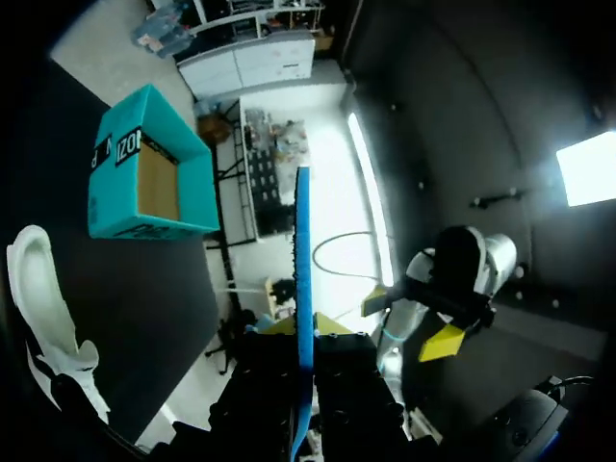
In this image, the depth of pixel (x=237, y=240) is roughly 302.1 centimeters.
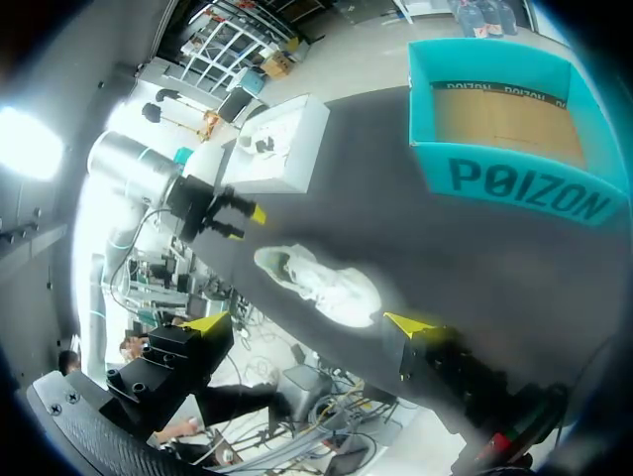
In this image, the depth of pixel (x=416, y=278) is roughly 34.2 centimeters.
